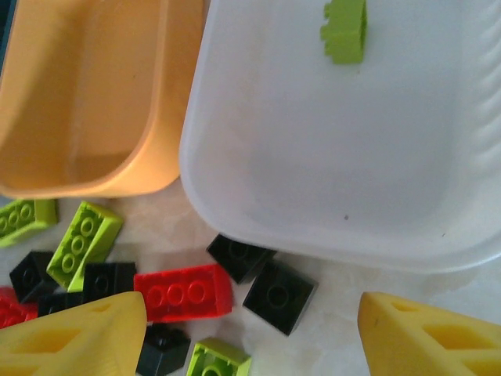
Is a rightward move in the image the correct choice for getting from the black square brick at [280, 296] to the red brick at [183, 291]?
no

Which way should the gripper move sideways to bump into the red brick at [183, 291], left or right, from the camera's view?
left

